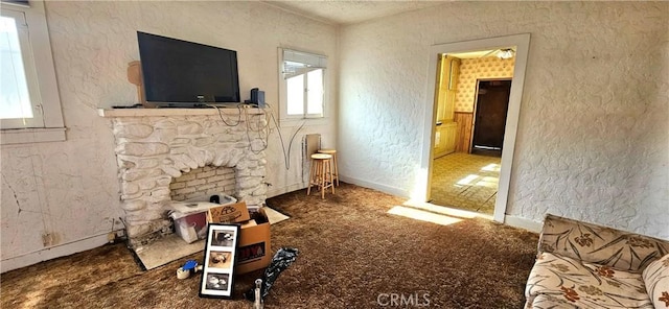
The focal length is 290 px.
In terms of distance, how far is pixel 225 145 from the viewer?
3.07 meters

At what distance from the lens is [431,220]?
10.6 ft

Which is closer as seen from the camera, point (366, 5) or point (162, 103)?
point (162, 103)

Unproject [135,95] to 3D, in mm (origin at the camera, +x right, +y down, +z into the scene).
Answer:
(-1831, -543, 2621)

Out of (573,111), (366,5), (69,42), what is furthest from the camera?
(366,5)

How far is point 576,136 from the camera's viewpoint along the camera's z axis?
2.69 m

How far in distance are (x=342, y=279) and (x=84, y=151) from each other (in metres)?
2.39

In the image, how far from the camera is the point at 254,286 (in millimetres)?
2039

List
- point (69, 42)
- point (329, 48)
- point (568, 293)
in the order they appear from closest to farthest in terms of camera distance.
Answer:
point (568, 293) < point (69, 42) < point (329, 48)

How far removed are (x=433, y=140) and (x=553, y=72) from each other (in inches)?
55.0

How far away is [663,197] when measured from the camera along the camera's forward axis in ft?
7.79

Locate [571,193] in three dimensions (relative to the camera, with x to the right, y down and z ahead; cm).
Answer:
(231, 38, 278)

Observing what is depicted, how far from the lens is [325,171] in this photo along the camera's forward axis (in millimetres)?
4059

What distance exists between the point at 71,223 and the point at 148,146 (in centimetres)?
90

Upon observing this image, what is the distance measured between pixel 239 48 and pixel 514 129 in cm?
315

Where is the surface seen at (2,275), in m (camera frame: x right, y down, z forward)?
(-2.51, 0.91, 2.16)

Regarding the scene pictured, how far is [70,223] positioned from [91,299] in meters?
0.89

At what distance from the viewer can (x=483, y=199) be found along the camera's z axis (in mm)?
3900

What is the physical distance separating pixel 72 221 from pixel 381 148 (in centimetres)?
348

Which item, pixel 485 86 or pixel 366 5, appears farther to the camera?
pixel 485 86

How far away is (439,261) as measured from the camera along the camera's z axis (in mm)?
2404

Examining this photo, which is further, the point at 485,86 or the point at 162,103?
the point at 485,86

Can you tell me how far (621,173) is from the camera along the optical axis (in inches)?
99.4
